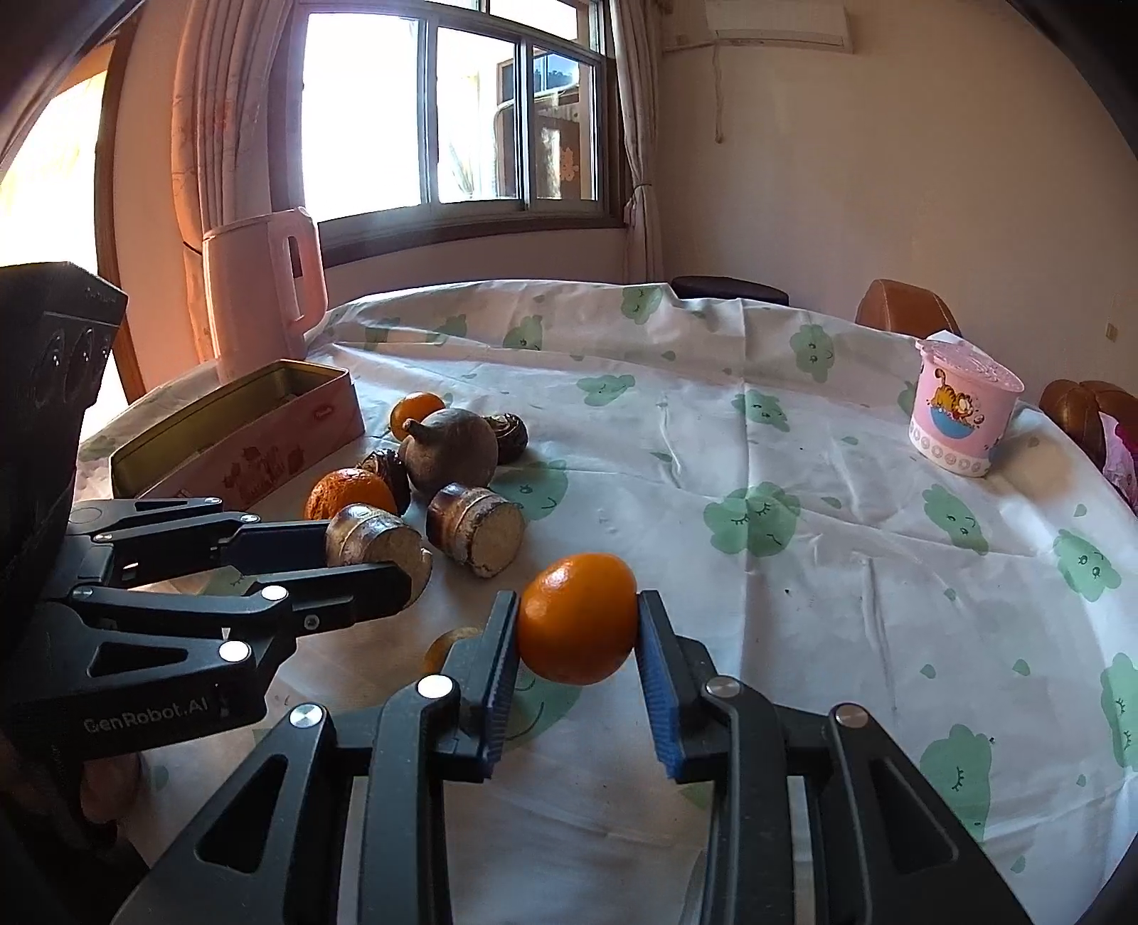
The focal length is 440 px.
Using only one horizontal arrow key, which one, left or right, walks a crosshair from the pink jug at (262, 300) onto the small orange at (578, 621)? right
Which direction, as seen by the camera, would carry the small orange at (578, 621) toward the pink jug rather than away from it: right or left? left
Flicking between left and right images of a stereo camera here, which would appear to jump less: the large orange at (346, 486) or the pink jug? the pink jug
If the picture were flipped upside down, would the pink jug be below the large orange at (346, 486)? yes
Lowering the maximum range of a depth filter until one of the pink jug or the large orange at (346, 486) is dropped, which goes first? the pink jug
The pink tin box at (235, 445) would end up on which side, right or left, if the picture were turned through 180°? right
